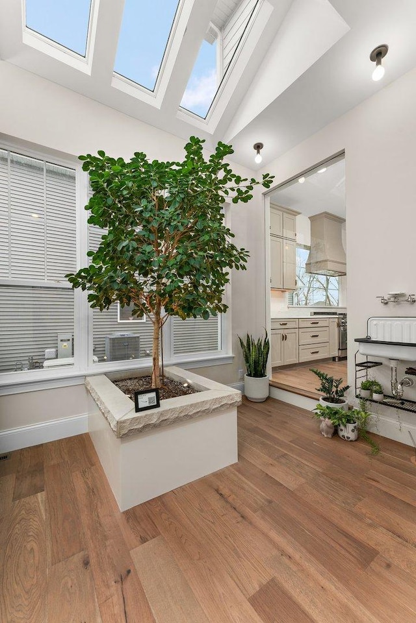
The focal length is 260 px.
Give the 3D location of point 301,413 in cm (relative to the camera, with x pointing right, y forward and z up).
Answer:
(95, 266, -104)

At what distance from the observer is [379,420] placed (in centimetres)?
220

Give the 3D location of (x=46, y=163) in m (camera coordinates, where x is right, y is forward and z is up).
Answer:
(-1.36, 2.20, 1.25)

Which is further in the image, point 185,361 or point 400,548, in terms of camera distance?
point 185,361

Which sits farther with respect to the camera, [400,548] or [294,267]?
[294,267]

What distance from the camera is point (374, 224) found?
2238 millimetres

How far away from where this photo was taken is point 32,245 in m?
2.12

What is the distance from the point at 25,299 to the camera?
6.85 ft

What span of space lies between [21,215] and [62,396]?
4.92ft

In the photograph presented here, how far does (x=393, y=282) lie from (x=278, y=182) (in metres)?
1.73

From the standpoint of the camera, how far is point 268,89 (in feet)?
7.92

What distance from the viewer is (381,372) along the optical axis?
2.22 metres

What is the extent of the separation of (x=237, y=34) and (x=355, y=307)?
281cm

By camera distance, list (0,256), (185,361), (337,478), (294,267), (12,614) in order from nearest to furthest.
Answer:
(12,614), (337,478), (0,256), (185,361), (294,267)

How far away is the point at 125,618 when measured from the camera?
0.86 metres

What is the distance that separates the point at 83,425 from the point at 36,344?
0.79 meters

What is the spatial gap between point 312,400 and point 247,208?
241 centimetres

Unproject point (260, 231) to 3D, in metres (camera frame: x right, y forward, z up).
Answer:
(0.67, 3.33, 1.02)

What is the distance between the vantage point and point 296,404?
2.88m

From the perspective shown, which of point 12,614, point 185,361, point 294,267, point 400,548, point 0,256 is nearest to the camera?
point 12,614

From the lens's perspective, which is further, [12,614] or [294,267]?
[294,267]

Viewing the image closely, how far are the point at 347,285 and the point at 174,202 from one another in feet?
5.81

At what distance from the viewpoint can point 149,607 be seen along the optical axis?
2.96 feet
